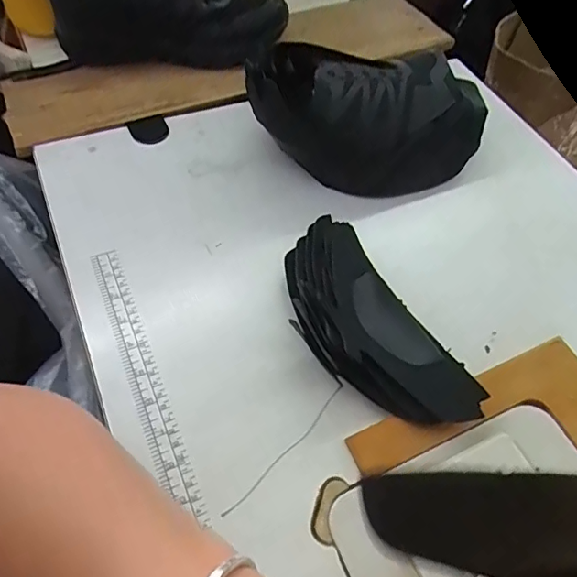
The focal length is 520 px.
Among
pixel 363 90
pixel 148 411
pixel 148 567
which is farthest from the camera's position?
pixel 363 90

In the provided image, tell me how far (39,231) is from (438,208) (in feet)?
1.319

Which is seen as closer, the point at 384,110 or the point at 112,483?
the point at 112,483

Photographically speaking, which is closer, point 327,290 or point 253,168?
point 327,290

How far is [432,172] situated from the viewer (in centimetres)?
53.7

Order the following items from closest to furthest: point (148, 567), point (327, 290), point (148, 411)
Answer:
point (148, 567) < point (148, 411) < point (327, 290)

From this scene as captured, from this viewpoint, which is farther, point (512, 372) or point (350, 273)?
point (350, 273)

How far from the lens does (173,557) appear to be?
243 millimetres

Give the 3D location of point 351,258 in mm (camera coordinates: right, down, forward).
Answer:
(54, -25, 447)

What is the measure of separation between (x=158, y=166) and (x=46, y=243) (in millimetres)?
139

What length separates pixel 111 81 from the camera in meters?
0.616

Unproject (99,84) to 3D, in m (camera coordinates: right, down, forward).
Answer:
(-0.220, -0.237, 0.609)

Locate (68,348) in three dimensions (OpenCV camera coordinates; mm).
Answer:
(-207, 56, 491)

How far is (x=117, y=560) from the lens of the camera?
238mm

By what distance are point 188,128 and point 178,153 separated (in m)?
0.033

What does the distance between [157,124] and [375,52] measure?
0.293 m

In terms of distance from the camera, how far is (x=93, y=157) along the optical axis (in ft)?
1.748

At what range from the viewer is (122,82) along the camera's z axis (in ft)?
2.025

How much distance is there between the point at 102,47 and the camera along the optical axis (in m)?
0.600

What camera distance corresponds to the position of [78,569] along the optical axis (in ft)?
0.768

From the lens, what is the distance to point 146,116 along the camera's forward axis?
0.569 m

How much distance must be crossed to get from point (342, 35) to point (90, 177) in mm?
360
